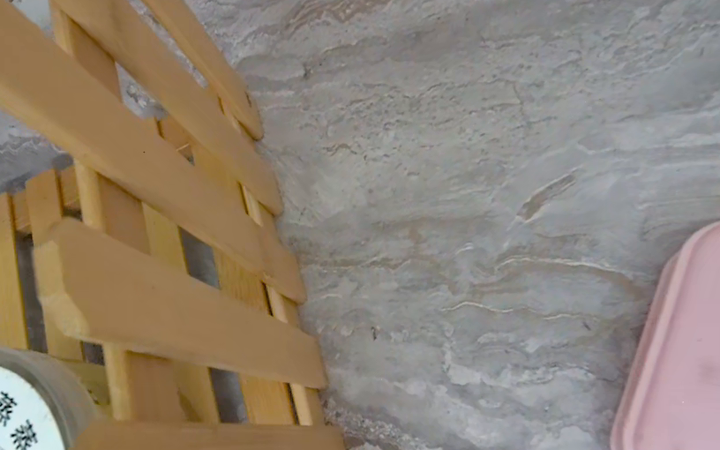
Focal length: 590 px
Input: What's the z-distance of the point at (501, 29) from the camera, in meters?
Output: 0.280 meters
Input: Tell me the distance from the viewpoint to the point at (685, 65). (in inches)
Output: 10.2 inches
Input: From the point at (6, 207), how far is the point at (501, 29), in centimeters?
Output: 24.5 centimeters
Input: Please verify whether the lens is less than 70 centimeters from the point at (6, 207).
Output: yes
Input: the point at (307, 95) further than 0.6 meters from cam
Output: no
